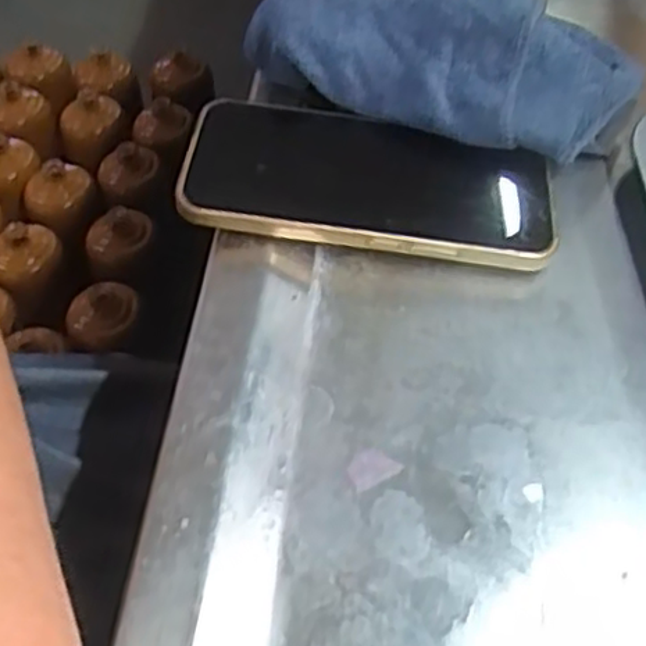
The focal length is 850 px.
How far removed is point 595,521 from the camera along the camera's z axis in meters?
0.29

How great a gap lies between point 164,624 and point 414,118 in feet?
0.78

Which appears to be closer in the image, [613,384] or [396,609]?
[396,609]

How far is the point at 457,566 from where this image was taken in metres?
0.28

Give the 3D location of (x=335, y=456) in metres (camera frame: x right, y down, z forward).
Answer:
(0.004, 0.046, 0.302)

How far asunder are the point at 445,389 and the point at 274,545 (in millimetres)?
87

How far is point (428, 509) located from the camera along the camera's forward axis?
0.29 m

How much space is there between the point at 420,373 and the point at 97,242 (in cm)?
68.2

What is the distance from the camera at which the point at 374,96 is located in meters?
0.39

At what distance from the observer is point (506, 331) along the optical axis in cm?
33.8

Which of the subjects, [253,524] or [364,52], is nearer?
[253,524]

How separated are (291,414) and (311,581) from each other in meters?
0.06

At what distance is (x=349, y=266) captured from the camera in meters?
0.36

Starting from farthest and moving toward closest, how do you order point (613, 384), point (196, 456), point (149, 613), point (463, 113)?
point (463, 113), point (613, 384), point (196, 456), point (149, 613)

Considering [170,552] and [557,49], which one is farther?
[557,49]

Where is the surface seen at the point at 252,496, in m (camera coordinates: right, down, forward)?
(-0.023, 0.057, 0.286)

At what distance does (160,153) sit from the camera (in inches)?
42.04

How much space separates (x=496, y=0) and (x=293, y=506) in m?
0.25

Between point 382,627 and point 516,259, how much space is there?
15.5 cm

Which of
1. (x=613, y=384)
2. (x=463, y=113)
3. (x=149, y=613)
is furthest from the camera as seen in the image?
(x=463, y=113)

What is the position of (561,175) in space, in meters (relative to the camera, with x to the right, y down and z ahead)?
(0.110, -0.068, 0.386)

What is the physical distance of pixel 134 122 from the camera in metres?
1.11

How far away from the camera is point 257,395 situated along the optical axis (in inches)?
12.16
